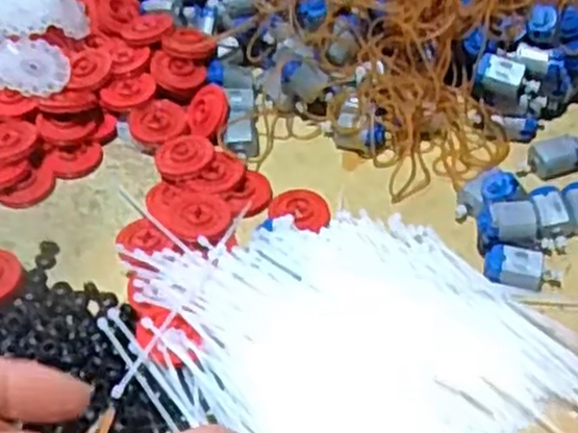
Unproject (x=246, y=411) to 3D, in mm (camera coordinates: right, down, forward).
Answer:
(-19, 85, 352)

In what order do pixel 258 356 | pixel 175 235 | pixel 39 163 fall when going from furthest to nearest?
pixel 39 163
pixel 175 235
pixel 258 356

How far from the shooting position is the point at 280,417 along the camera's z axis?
0.35 metres

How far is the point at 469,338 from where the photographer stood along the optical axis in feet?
1.23

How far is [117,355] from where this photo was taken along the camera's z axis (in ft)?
1.21

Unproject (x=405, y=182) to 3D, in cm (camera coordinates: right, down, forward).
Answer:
(6.5, -1.9, 44.8)

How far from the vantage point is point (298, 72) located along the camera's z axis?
467 mm

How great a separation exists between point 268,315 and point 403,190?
0.12 metres

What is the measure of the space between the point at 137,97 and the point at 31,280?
129mm

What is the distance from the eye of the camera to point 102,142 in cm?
47.2

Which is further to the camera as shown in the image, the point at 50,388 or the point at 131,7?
the point at 131,7

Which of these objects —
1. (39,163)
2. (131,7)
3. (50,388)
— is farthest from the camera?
(131,7)

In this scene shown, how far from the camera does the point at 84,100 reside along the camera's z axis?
18.40 inches

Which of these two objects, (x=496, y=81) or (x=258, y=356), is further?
(x=496, y=81)

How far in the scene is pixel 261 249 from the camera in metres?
0.40

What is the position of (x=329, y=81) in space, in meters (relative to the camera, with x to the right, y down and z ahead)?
(0.024, -0.081, 0.481)

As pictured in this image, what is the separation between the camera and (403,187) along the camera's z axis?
445 millimetres

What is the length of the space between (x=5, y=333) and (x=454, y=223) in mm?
231

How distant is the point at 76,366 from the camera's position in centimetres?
35.8

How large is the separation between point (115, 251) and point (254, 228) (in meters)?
0.07

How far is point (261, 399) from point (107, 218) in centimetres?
14.1

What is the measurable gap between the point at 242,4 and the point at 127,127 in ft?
0.34

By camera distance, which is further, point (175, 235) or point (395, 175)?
point (395, 175)
